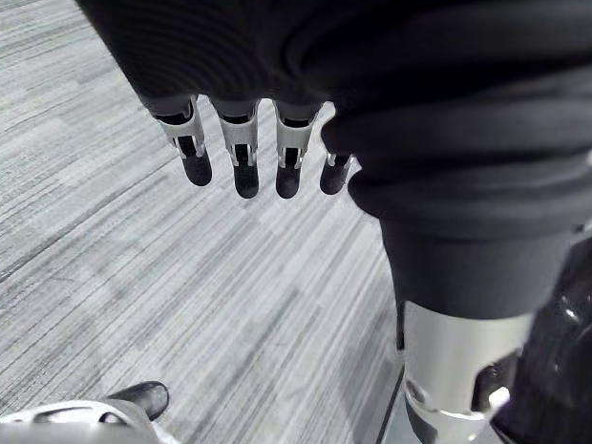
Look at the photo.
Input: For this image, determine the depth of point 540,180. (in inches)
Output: It's 1.6 in away.
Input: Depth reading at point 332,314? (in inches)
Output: 26.1 in, roughly.
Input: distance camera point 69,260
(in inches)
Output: Approximately 20.2 in.
